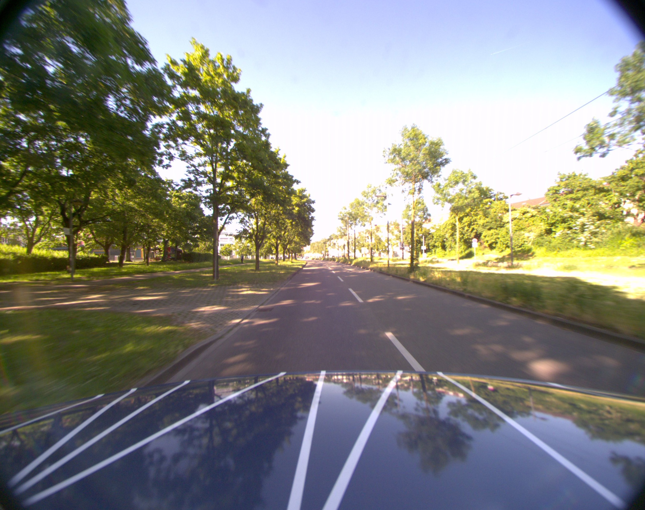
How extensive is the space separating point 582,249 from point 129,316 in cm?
3652

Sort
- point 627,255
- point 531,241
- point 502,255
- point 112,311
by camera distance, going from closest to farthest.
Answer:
point 112,311
point 627,255
point 531,241
point 502,255

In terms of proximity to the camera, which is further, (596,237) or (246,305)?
(596,237)

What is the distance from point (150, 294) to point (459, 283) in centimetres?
1340

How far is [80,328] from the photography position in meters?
4.83

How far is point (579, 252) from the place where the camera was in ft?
76.6

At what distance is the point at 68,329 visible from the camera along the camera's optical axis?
4.78 m

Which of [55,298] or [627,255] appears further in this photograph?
[627,255]

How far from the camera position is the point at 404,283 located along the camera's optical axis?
12019 mm

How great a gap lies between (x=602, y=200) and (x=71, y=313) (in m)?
47.1

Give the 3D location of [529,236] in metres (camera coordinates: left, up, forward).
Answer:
(-27.37, 2.82, 30.19)

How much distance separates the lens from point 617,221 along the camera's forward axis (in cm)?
2307

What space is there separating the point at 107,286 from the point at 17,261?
1639cm

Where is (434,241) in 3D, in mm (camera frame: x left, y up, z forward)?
(-27862, 3992, 57145)

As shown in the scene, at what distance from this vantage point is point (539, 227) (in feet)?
98.4

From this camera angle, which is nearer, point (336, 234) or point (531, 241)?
point (531, 241)

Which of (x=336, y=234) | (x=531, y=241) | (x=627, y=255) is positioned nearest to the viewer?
(x=627, y=255)

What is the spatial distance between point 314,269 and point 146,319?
19400 millimetres

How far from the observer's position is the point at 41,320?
5.43 metres

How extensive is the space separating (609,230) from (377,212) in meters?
23.3

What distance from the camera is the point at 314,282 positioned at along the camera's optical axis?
13.7m

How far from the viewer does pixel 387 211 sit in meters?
22.5

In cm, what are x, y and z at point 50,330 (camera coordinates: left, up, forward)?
(574, -153, 475)
